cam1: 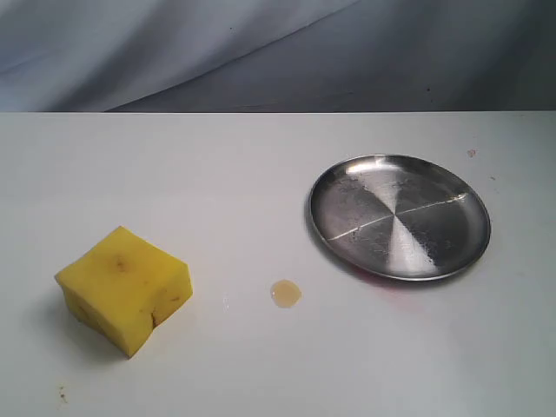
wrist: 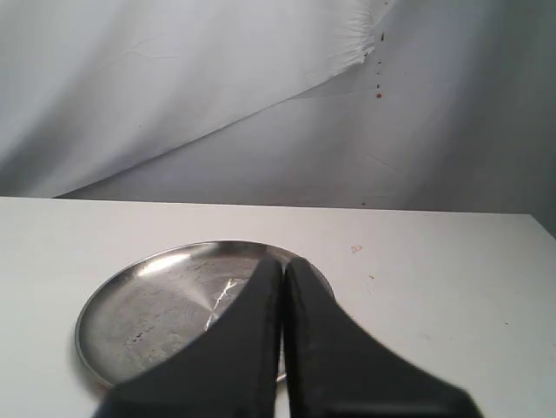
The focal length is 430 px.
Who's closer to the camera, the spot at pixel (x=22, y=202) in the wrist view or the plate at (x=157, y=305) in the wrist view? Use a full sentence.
Between the spot at pixel (x=22, y=202) in the wrist view and the plate at (x=157, y=305) in the wrist view, the one that comes first in depth is the plate at (x=157, y=305) in the wrist view.
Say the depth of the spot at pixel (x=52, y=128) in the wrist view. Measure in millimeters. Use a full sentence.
The spot at pixel (x=52, y=128) in the wrist view has a depth from the camera of 878 mm.
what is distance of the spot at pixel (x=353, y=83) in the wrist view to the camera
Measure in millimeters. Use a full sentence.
The range from the camera to the spot at pixel (x=353, y=83) in the wrist view is 840 mm.
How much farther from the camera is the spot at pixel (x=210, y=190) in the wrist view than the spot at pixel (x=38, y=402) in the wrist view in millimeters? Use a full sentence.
The camera's distance to the spot at pixel (x=210, y=190) in the wrist view is greater than its distance to the spot at pixel (x=38, y=402) in the wrist view by 581 mm.
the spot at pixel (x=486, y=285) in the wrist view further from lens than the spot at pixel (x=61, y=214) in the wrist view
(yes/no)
No.
